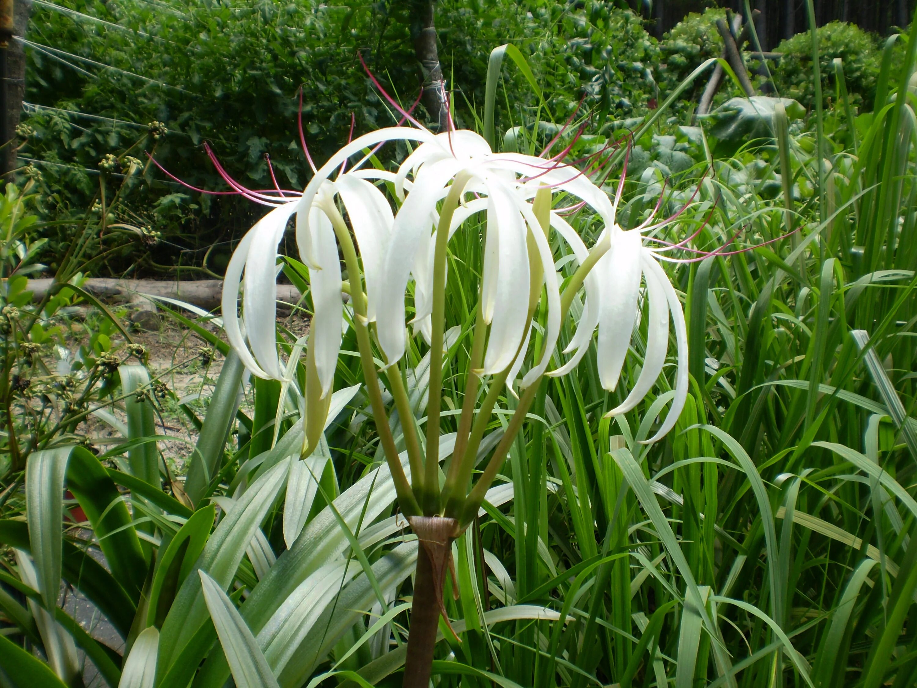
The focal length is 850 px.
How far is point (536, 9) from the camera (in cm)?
238.2
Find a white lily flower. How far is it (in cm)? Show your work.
Pixel: (414, 259)
Opposite edges: (245, 237), (674, 292)
Span in the image = √((674 - 245)² + (292 - 237)²) = 433 px
Real span ≈ 20.8 cm
Distance from the camera = focal length × real span / span in the image = 850 × 20.8 / 433 = 40.8 cm
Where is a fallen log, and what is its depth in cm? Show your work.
Pixel: (155, 288)
Opposite edges: (28, 288), (298, 296)
Span in the image = √((298 - 28)² + (296 - 288)²) = 270 px
Real span ≈ 65.1 cm
Distance from the camera = focal length × real span / span in the image = 850 × 65.1 / 270 = 204.9 cm
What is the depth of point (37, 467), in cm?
63.2
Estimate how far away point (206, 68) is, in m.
2.365
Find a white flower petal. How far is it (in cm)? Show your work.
Pixel: (407, 253)
Opposite edges: (389, 363), (433, 163)
Span in the image = √((433 - 389)² + (363 - 163)²) = 205 px
Real span ≈ 9.1 cm
Distance from the camera = focal length × real span / span in the image = 850 × 9.1 / 205 = 37.7 cm
